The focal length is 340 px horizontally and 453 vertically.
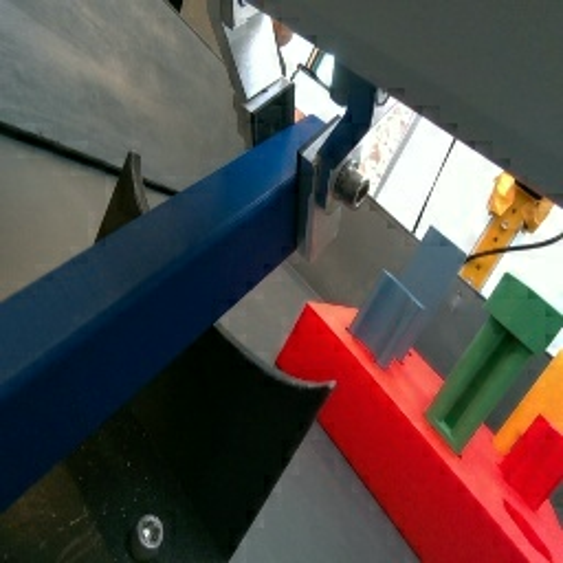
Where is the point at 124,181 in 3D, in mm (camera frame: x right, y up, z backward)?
(-69, 34, -156)

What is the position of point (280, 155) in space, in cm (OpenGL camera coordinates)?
(0.2, 3.5, -12.6)

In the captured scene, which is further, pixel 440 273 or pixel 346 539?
pixel 440 273

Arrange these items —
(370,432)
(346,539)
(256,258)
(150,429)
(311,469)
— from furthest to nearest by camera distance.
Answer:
1. (370,432)
2. (311,469)
3. (346,539)
4. (150,429)
5. (256,258)

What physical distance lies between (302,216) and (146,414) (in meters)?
0.093

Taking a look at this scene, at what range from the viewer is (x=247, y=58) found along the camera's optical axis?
0.129m

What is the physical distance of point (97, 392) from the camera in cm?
9.6

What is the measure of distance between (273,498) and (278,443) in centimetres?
7.4

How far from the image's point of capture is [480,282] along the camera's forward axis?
1.739 ft

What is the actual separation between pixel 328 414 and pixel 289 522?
0.097m

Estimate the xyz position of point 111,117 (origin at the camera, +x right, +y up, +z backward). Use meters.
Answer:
(-0.170, 0.127, -0.352)

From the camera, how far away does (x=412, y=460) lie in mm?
234

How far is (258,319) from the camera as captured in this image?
338 mm

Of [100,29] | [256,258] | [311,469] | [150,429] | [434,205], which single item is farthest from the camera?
[434,205]

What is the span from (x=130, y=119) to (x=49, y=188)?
14.6 cm

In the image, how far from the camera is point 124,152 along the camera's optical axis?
364 millimetres

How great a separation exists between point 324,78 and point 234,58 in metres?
2.531

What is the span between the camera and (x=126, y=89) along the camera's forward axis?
1.234ft

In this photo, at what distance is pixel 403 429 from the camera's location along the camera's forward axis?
239mm

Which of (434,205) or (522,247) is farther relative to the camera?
(434,205)

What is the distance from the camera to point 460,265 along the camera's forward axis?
31.6 centimetres

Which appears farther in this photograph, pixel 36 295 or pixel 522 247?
pixel 522 247

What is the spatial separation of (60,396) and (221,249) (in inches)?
2.09
